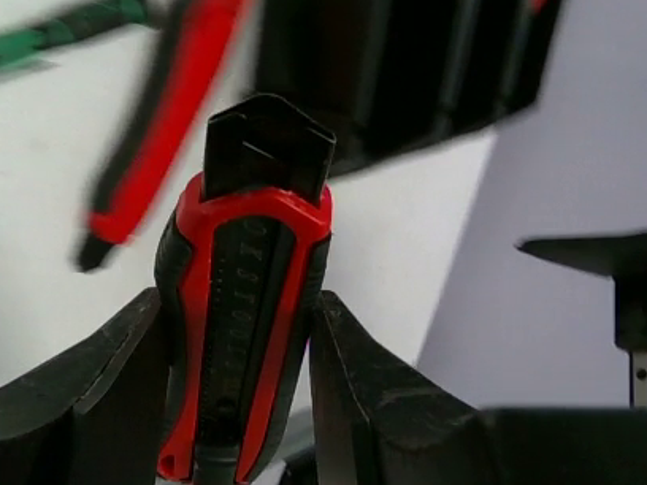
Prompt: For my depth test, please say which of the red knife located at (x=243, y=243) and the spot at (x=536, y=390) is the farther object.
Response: the spot at (x=536, y=390)

